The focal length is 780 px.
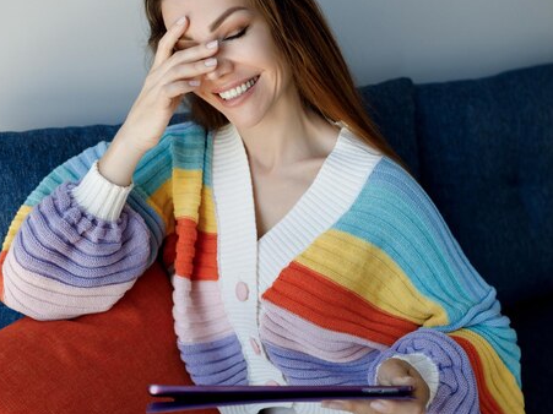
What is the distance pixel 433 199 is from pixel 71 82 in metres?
0.81

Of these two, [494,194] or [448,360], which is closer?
[448,360]

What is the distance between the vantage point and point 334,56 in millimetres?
1255

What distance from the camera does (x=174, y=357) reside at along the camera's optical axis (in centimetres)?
124

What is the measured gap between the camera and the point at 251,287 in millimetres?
1208

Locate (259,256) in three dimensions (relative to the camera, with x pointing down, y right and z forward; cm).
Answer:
(8, -3, 122)

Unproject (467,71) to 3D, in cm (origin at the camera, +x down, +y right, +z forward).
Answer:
(-37, 52, 207)

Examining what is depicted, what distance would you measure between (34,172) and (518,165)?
3.62 ft

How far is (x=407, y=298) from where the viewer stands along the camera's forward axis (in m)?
1.18

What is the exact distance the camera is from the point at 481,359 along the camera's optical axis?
1.08 metres

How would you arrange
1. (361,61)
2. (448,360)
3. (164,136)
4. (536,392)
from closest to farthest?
(448,360), (164,136), (536,392), (361,61)

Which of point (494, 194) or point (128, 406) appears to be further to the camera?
point (494, 194)

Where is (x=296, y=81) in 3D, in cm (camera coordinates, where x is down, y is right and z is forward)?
(-20, 3, 126)

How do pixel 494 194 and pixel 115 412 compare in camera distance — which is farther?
pixel 494 194

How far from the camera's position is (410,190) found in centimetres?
120

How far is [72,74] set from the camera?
5.16ft

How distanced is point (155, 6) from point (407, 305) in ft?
2.00

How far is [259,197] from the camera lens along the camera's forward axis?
4.24 ft

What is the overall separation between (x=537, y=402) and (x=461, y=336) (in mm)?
581

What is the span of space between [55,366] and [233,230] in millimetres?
336

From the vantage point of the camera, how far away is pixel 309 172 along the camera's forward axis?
1273mm

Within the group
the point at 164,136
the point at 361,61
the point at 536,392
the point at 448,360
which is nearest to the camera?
the point at 448,360

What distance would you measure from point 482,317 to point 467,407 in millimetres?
179
